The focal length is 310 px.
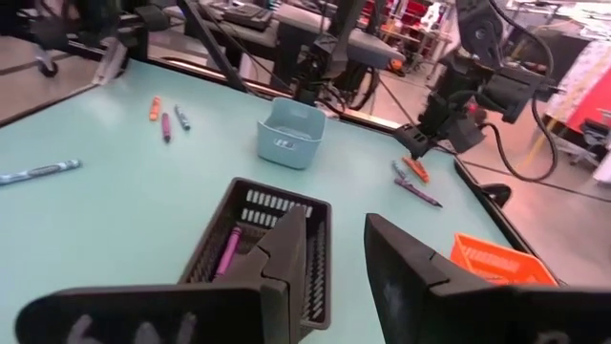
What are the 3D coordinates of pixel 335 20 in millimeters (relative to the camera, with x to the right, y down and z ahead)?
(50, -292, 590)

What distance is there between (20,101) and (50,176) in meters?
0.19

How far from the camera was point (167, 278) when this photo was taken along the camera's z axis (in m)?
0.27

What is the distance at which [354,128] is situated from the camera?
722 mm

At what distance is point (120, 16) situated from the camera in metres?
0.57

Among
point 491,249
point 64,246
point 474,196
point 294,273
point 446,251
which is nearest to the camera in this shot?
point 294,273

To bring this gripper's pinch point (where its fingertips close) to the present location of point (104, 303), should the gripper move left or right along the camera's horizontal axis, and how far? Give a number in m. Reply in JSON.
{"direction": "left", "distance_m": 0.034}

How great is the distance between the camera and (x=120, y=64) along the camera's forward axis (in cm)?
58.6

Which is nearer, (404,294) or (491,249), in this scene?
(404,294)

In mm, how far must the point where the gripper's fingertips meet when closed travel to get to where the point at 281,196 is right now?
238

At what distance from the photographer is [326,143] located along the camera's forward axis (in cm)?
60.9

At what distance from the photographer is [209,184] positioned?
40.0 centimetres

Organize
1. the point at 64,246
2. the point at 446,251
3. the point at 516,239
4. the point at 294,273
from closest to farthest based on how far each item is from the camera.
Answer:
1. the point at 294,273
2. the point at 64,246
3. the point at 446,251
4. the point at 516,239

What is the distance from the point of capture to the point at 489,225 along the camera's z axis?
0.53 m

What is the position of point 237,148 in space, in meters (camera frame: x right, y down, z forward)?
(-0.116, -0.039, 0.496)

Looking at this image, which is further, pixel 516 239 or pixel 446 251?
pixel 516 239

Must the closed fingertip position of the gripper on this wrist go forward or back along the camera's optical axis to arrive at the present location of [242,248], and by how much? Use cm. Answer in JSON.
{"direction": "forward", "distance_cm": 21.2}

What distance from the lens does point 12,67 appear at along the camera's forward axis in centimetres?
205.2

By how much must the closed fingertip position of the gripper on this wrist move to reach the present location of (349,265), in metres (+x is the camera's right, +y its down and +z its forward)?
(0.035, 0.085, 0.238)

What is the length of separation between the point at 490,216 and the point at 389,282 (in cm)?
57.0

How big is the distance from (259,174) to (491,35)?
394mm

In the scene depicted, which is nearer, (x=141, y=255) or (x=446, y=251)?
(x=141, y=255)

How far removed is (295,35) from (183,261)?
86.8cm

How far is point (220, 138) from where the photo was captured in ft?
1.66

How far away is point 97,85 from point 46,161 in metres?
0.24

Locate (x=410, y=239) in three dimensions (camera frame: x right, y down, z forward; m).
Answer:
(0.026, 0.017, 0.081)

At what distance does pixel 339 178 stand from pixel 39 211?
1.249 ft
